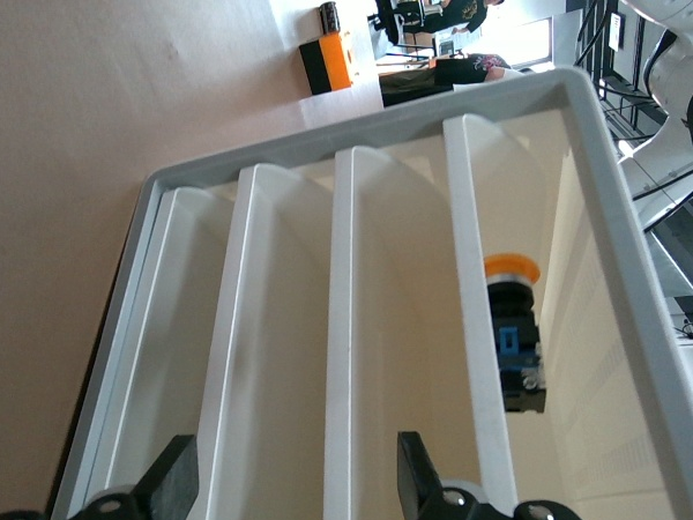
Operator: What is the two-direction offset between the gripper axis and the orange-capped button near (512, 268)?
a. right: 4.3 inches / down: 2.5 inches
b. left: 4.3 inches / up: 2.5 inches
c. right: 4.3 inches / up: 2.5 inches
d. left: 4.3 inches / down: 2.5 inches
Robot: c.
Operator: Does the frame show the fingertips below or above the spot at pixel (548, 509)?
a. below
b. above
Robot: b.
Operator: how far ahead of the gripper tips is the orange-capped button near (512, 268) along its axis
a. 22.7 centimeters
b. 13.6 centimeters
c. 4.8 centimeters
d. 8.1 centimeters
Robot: d.
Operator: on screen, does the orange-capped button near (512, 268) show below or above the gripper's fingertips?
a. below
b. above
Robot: b.
